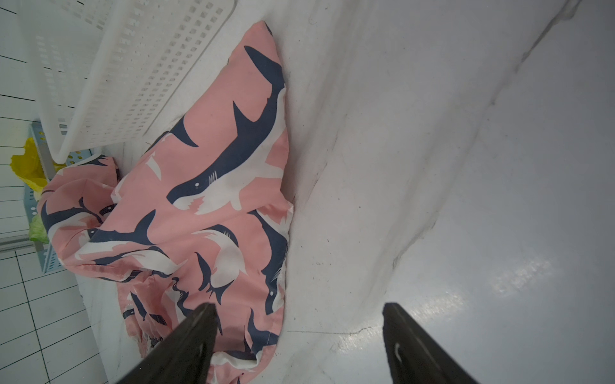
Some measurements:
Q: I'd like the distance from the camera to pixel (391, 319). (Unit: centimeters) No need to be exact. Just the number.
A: 9
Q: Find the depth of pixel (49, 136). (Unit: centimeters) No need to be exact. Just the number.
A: 30
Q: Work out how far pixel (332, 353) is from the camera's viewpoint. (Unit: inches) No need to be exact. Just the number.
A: 8
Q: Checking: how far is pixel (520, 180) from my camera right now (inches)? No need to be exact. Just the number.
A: 5
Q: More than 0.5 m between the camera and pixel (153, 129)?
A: nope
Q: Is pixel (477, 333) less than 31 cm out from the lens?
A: yep
